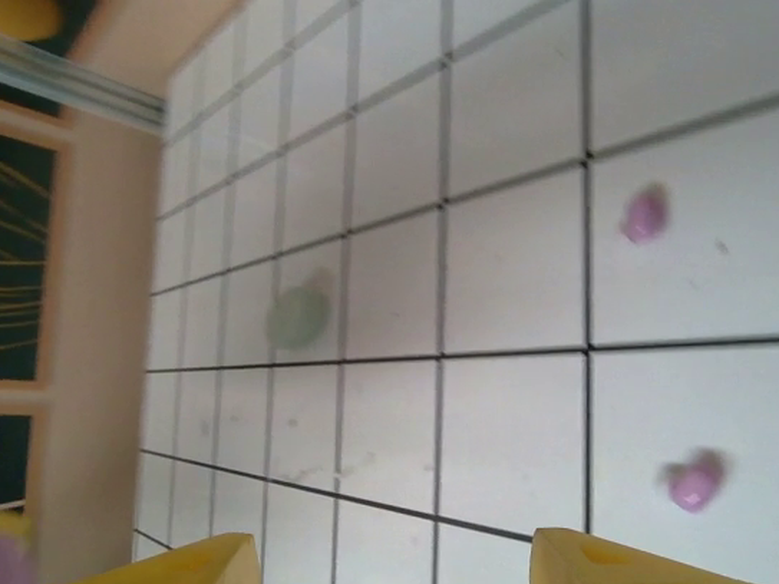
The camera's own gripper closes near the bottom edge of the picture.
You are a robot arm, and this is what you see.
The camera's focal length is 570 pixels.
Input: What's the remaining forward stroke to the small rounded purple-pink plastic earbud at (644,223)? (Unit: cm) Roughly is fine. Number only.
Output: 20
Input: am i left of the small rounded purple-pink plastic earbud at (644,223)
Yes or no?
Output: yes
